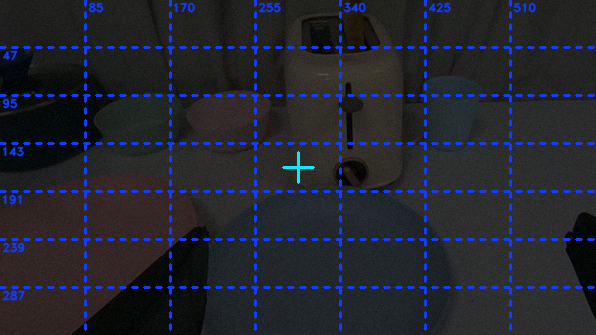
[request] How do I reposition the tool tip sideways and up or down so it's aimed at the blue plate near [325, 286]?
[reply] Just 1.8 centimeters to the left and 25.6 centimeters down.
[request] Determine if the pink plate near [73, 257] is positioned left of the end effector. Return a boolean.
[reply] true
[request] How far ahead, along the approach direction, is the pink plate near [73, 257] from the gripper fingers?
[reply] It's 24.0 centimeters.
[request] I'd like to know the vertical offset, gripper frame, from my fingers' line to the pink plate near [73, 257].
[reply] Moving 26.1 centimeters down aligns it.
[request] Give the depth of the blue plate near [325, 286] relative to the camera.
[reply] The depth is 40.3 centimeters.
